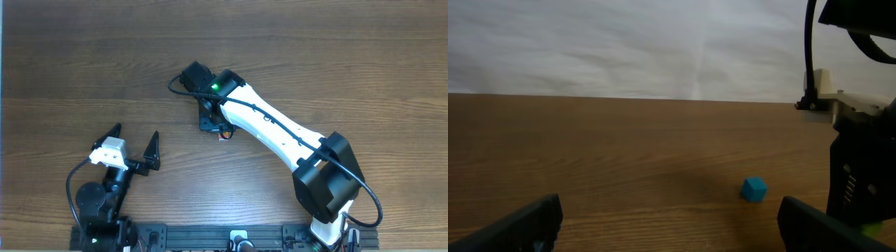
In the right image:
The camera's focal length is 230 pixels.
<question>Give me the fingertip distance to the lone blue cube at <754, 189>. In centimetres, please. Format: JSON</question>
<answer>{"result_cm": 28.4}</answer>
